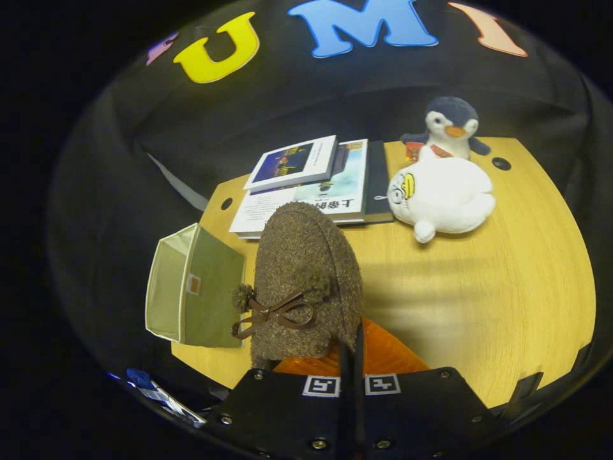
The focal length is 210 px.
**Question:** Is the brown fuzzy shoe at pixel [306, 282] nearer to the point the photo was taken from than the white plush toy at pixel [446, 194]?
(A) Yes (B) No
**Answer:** A

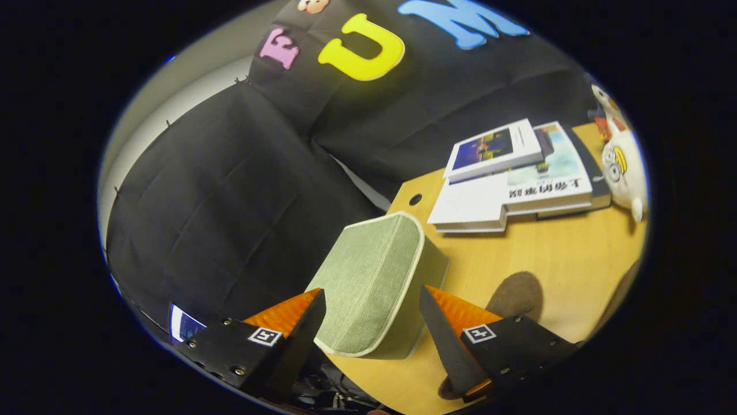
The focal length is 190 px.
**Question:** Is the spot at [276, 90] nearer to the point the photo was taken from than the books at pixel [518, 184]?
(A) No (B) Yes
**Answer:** A

